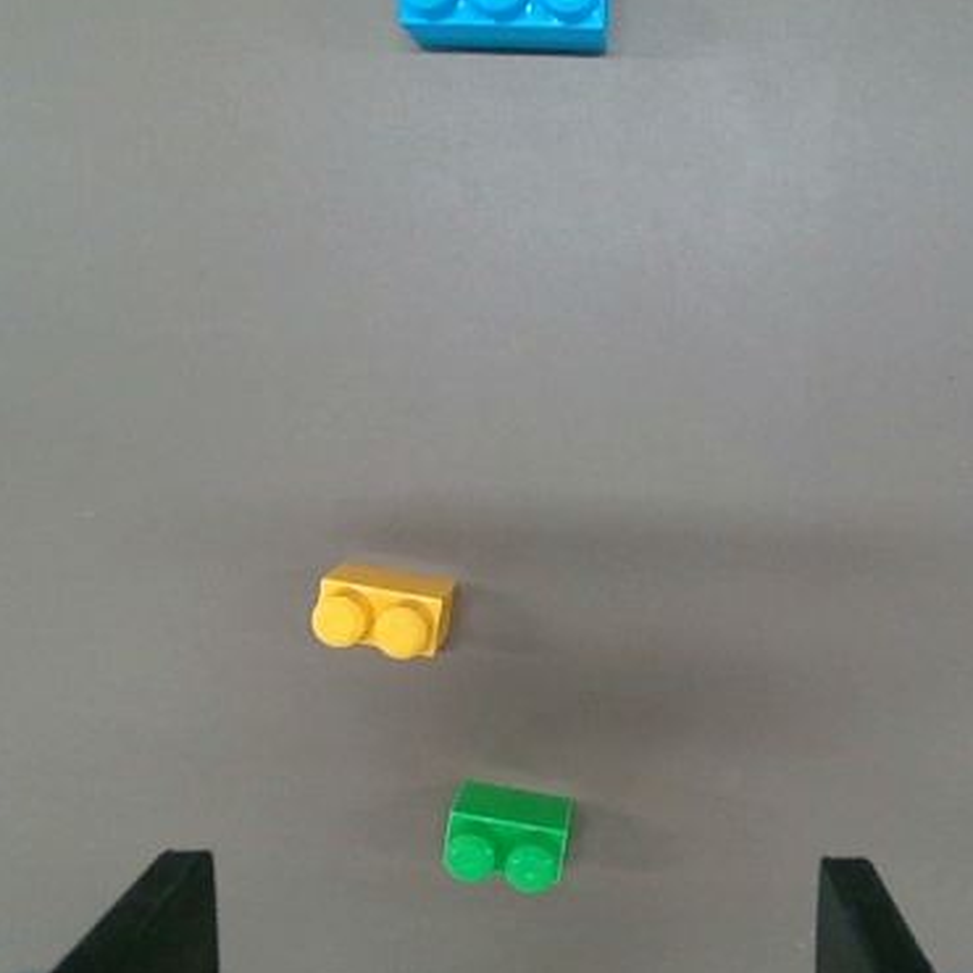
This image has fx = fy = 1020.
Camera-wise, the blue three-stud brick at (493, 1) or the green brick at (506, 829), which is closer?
the blue three-stud brick
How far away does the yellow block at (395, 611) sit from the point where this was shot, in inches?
19.7 inches
